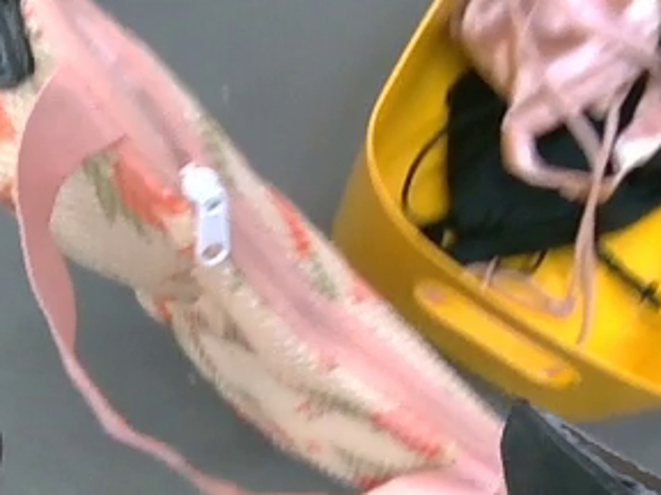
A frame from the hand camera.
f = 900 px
pixel (221, 76) distance from lens - 522 mm
estimated 3D distance, the bag at pixel (159, 239) to the pink strappy garment at pixel (572, 10) - 341 mm
the bag at pixel (159, 239) distance from lens - 215 mm
range to the pink strappy garment at pixel (572, 10) - 486 mm
viewer distance to pixel (446, 448) - 264 mm
pixel (450, 241) camera range - 503 mm
